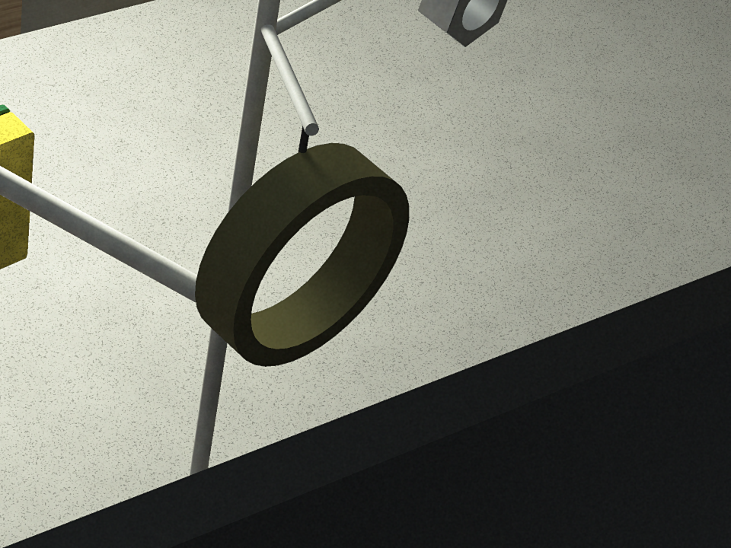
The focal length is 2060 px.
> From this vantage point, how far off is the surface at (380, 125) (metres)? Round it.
I'd estimate 1.53 meters.
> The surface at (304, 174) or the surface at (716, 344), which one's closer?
The surface at (716, 344) is closer to the camera.
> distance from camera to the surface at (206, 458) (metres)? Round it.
1.05 meters, roughly.
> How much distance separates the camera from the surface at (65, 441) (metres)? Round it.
Roughly 1.26 meters from the viewpoint.
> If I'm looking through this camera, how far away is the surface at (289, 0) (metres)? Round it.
That's 1.63 meters.
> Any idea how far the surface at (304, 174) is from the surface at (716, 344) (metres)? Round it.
Somewhere around 0.20 meters.
